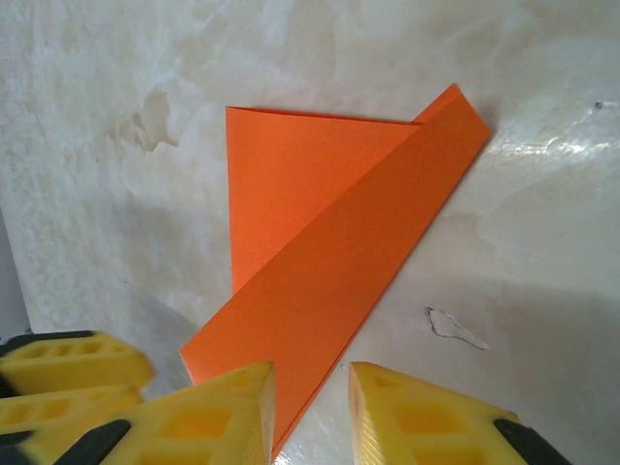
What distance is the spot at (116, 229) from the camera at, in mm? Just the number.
248
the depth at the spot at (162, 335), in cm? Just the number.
23.4
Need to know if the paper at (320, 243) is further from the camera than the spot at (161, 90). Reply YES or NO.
NO
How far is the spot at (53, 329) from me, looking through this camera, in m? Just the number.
0.474
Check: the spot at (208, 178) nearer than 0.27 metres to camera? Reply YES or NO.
YES
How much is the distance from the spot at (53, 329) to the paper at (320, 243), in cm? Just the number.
50.4
